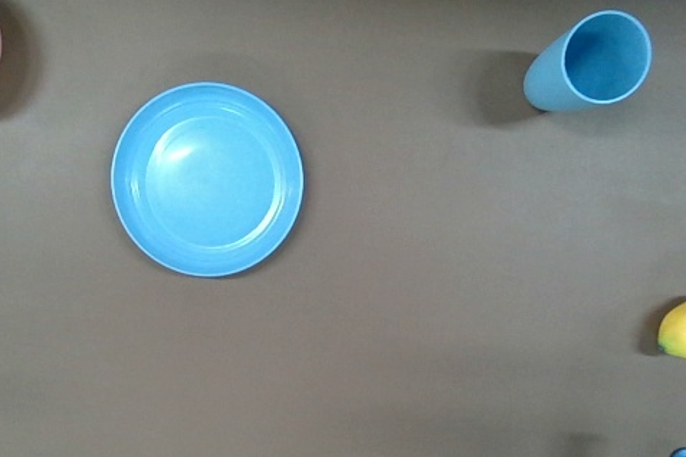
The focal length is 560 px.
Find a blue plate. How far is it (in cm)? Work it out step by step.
Pixel: (204, 165)
Opposite edges: (164, 92), (250, 266)
Apparent span = √((250 − 164)² + (266 − 92)²) = 194 px
True span ≈ 20.1 cm
Distance = focal length × true span ÷ apparent span = 560 × 20.1 ÷ 194 = 58.0 cm
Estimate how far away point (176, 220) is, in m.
0.596
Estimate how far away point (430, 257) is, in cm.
60.9
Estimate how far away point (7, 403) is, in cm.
63.2
